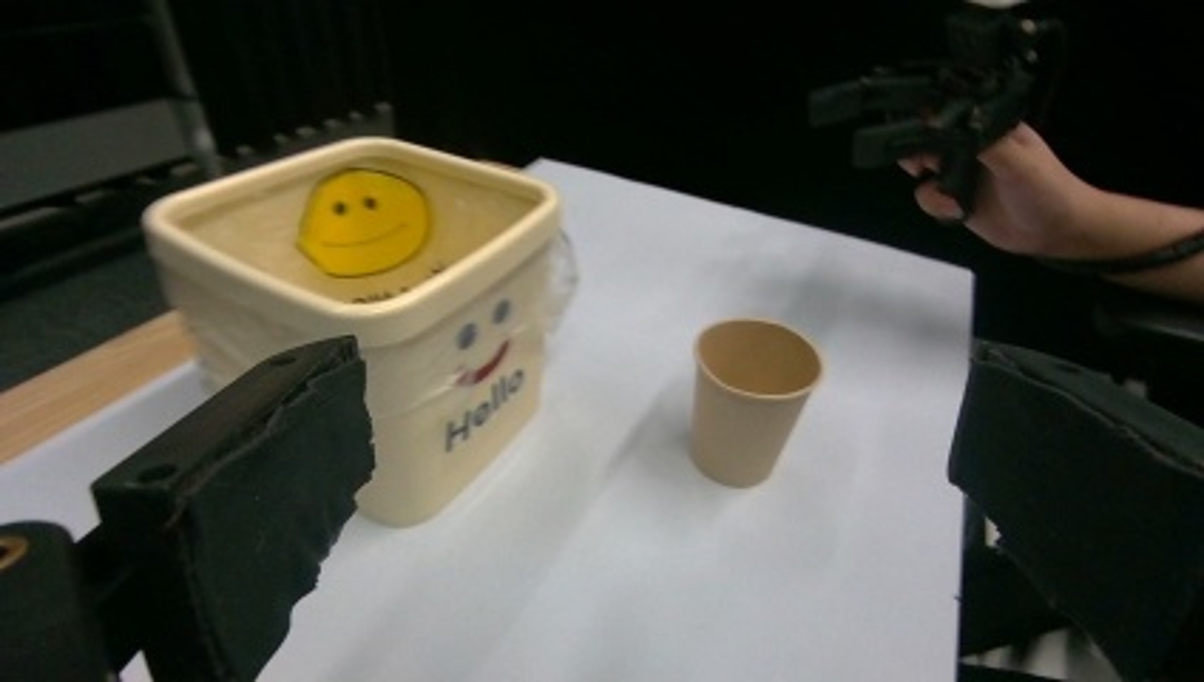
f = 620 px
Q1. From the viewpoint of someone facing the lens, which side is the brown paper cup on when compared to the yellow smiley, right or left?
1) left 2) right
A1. 1

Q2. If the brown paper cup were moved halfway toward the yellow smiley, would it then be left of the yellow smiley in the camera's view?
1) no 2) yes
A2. 1

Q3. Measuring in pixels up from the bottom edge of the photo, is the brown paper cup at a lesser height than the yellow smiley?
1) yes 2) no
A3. 1

